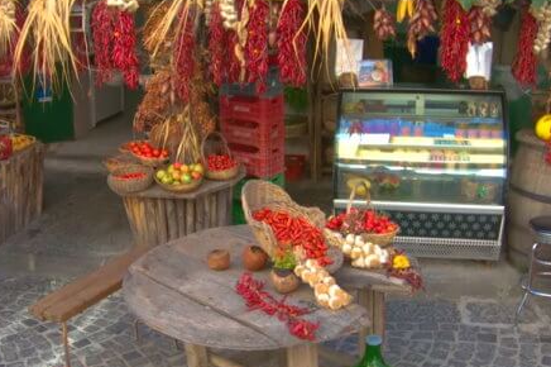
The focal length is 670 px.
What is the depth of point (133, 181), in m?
5.711
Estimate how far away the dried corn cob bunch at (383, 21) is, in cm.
477.3
